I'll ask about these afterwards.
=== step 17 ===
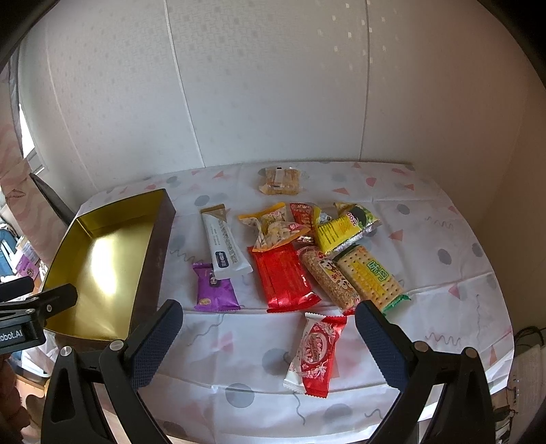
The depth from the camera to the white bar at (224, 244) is 28.0cm.
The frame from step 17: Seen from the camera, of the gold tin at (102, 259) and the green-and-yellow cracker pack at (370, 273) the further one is the gold tin.
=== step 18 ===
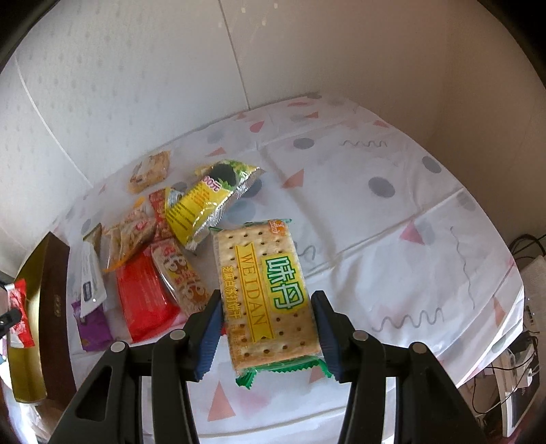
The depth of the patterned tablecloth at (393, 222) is 17.4cm.
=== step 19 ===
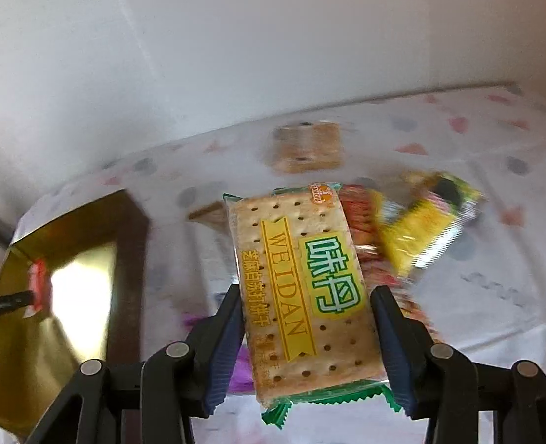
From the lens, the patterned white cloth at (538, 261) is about 18.2cm away.
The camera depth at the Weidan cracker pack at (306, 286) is 11.0cm.
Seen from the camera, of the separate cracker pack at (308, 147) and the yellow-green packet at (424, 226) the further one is the separate cracker pack.
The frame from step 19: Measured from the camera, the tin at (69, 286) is 32.1cm away.
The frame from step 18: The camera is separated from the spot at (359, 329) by 13.3cm.
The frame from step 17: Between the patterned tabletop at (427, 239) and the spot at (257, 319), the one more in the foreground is the spot at (257, 319).
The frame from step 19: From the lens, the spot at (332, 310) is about 10.4cm away.
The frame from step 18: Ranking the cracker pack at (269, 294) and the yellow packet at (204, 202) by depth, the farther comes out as the yellow packet.
